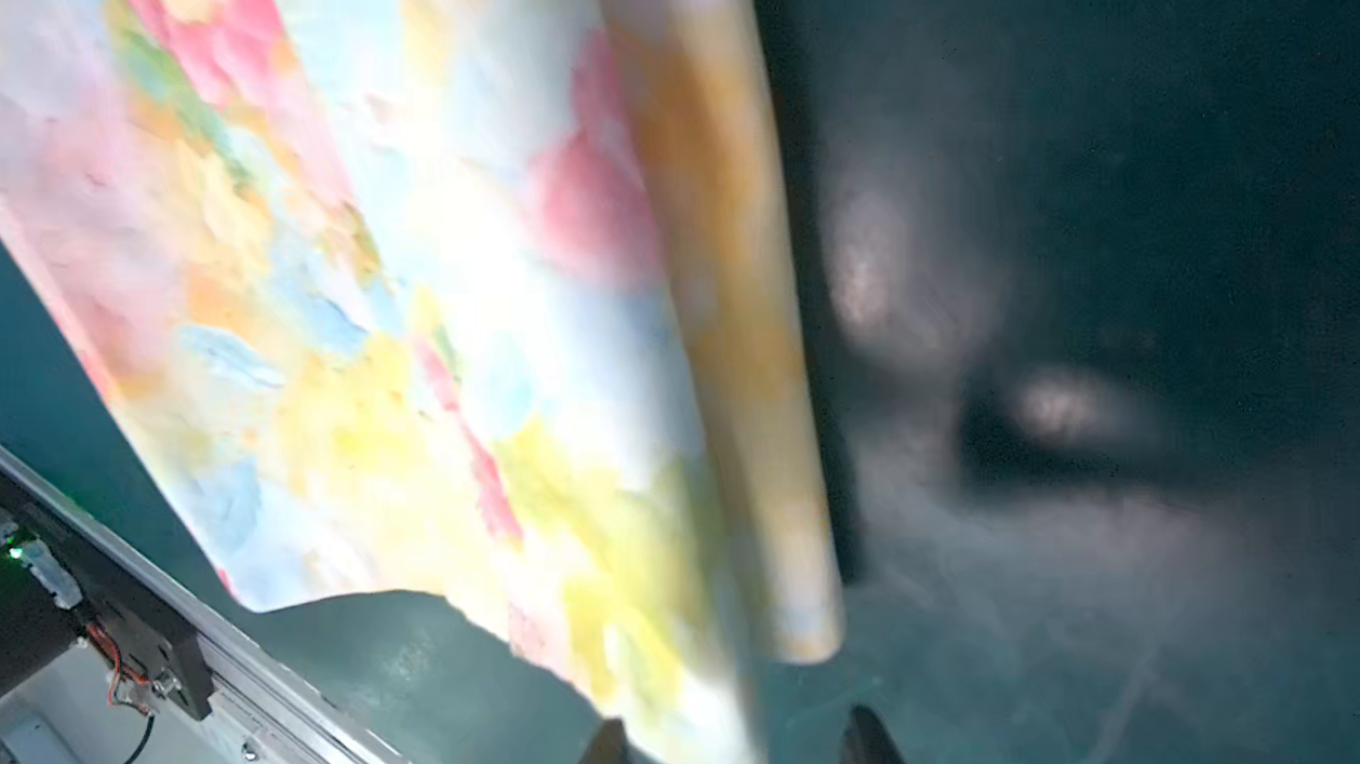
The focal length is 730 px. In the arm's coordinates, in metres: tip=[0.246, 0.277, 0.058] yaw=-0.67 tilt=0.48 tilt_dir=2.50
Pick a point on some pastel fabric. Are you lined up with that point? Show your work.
Pastel fabric: at (309, 18)
Going straight down, the gripper lands at: (796, 600)
Error right in the image ≈ -0.070 m
Error up in the image ≈ 0.079 m
Image right, in the arm's axes = (cos(yaw), sin(yaw)) = (cos(-0.67), sin(-0.67)) = (0.784, -0.621)
Image up, in the arm's axes = (-sin(yaw), cos(yaw)) = (0.621, 0.784)
Move = error right × image right + error up × image up = -0.070 × (0.784, -0.621) + 0.079 × (0.621, 0.784) = (-0.006, 0.105) m
Goal = tip + move = (0.246, 0.277) + (-0.006, 0.105) = (0.240, 0.382) m
Distance to move = √((-0.006)² + 0.105²) = 0.105 m
Lined up (within 0.02 m)? 0.105 ≥ 0.02, so no
